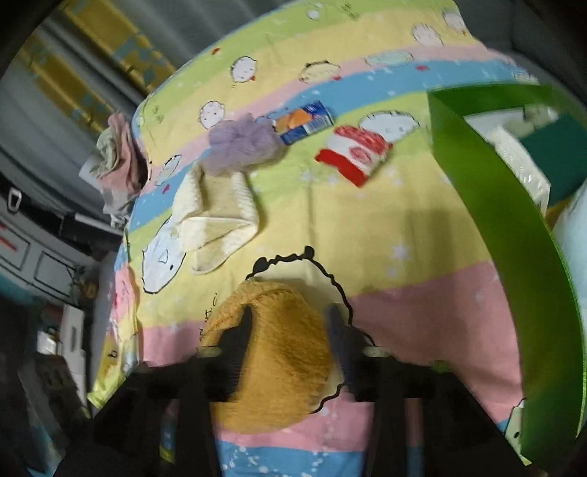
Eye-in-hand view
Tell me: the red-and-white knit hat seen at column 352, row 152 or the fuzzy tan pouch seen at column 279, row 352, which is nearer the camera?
The fuzzy tan pouch.

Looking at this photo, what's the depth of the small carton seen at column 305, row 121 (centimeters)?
About 25.9 centimeters.

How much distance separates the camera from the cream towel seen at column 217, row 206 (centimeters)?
About 26.4 centimeters.

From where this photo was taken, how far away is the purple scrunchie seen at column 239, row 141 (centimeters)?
About 27.4 centimeters.

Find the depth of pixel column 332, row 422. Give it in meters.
About 0.122 meters.

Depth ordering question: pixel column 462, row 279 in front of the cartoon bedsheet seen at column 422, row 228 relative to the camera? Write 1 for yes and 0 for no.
1

